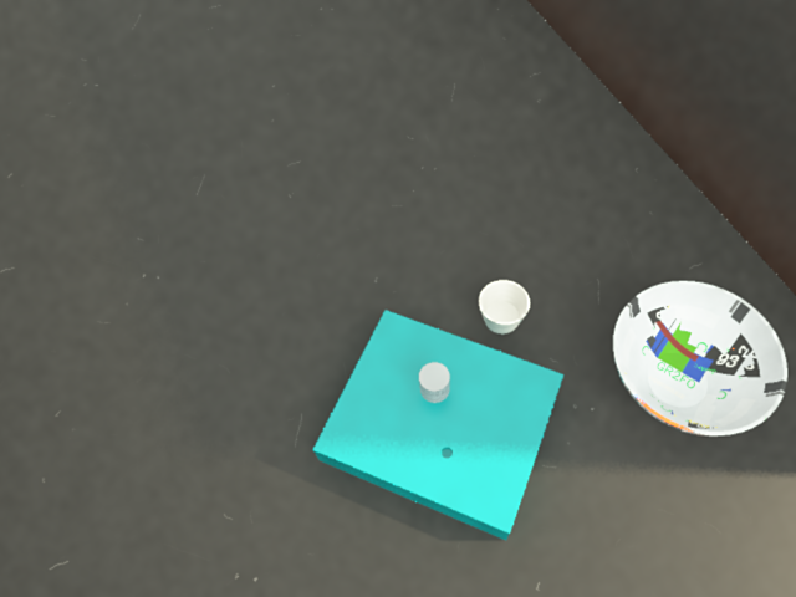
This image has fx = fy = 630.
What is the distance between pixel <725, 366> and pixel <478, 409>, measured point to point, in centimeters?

28.0

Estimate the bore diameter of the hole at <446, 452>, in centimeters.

1.2

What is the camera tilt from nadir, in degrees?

30

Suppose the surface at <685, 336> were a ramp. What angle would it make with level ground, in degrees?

46

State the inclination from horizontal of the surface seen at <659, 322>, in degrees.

50

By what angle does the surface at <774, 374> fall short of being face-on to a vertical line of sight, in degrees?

68

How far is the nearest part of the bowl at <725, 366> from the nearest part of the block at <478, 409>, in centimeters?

5.5

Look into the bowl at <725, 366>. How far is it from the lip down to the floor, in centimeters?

6.9

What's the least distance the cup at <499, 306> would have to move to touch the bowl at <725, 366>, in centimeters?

9.8

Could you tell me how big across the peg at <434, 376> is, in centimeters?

3.1

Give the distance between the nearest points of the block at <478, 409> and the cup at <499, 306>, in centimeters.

3.1

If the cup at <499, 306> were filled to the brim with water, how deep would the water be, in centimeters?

3.4

